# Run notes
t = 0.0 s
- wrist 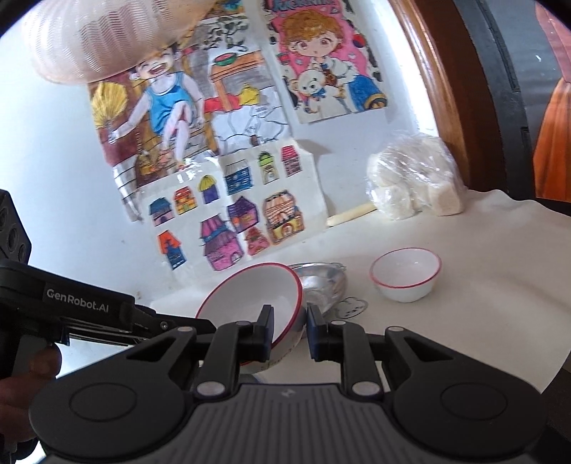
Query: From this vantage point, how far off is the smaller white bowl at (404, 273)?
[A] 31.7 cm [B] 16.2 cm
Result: [A] 31.7 cm
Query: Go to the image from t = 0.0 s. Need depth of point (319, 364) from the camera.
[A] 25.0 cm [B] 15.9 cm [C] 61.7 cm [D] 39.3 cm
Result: [A] 25.0 cm
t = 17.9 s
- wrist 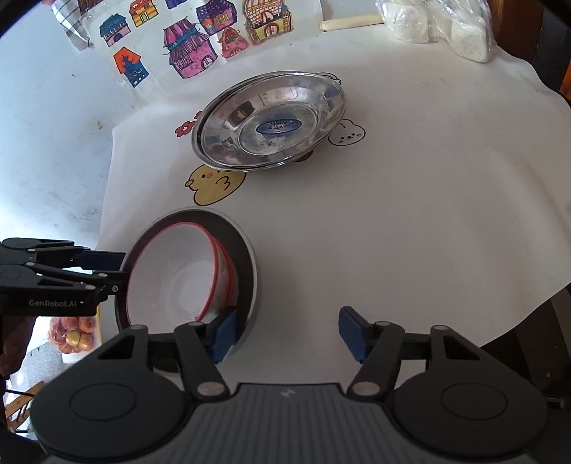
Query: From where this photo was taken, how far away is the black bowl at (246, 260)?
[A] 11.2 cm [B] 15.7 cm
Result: [B] 15.7 cm
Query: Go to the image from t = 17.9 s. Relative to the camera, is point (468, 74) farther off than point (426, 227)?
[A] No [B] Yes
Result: [B] Yes
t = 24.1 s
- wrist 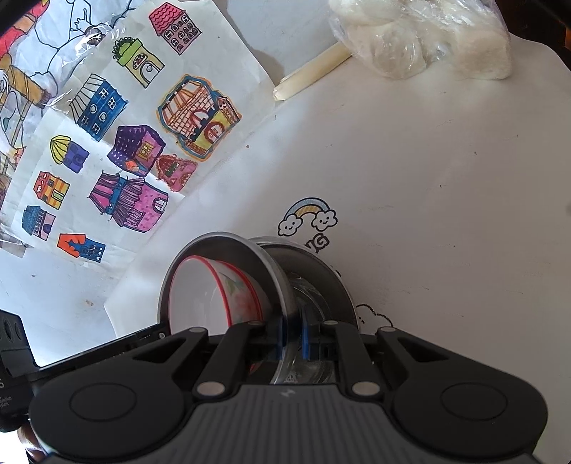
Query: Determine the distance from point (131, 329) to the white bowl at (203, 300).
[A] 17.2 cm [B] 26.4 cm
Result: [B] 26.4 cm
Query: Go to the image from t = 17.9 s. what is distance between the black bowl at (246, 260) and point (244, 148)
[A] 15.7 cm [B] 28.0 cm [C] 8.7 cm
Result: [A] 15.7 cm
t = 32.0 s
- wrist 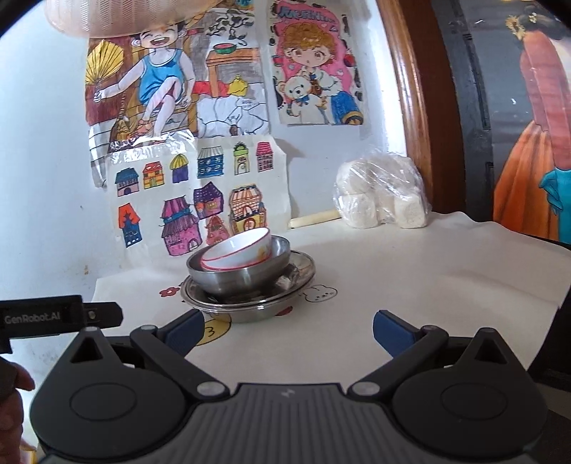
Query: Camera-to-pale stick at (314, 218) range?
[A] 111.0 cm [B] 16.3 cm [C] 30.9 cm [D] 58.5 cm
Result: [D] 58.5 cm
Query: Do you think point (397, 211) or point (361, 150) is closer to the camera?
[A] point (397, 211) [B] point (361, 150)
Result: [A] point (397, 211)
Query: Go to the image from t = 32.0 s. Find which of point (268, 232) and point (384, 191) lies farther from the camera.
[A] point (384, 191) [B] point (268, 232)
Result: [A] point (384, 191)
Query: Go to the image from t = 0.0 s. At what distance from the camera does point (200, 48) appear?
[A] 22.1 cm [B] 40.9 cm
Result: [B] 40.9 cm
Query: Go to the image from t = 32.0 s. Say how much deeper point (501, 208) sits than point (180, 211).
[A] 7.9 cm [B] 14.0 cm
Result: [B] 14.0 cm
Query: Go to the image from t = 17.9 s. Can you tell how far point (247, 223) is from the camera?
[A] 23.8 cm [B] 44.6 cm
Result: [A] 23.8 cm
